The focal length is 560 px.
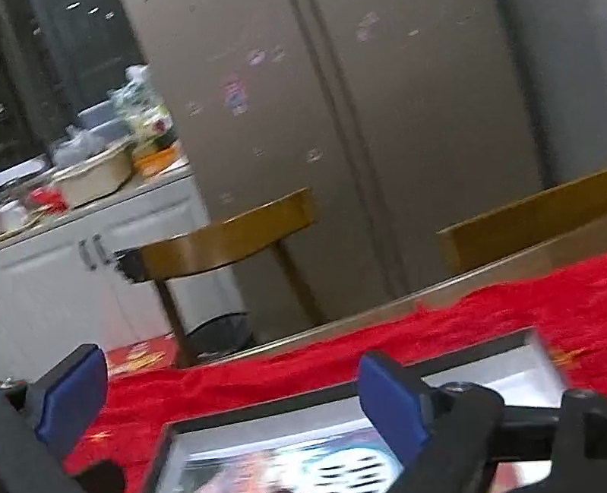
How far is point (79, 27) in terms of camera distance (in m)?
2.053

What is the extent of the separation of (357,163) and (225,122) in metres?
0.358

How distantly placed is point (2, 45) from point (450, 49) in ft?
5.972

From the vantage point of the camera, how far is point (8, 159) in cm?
220.7

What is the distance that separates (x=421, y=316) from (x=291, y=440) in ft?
0.642

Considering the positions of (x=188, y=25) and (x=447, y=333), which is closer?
(x=447, y=333)

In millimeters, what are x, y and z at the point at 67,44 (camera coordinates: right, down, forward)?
(-955, -829, 2073)

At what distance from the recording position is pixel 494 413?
0.085 meters

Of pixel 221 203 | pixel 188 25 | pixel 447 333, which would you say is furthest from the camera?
pixel 221 203

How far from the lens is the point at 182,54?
1.338 metres

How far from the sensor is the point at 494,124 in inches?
57.51

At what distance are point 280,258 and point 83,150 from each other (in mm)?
979

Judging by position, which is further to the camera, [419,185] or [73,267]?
[73,267]

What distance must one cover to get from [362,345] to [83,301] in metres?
1.586

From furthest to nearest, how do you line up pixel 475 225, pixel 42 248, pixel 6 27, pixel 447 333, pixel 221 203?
pixel 6 27, pixel 42 248, pixel 221 203, pixel 475 225, pixel 447 333

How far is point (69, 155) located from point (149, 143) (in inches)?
11.47

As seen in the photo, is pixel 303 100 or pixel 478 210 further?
pixel 478 210

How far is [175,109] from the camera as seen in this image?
1381 millimetres

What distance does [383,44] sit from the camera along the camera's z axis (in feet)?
4.510

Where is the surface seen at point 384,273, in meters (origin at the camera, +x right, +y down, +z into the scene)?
(0.225, 0.074, 1.561)

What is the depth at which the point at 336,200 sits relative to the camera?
1.493m

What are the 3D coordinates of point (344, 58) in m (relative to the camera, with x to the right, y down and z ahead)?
(0.110, -0.471, 1.378)

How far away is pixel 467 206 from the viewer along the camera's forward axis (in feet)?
4.998
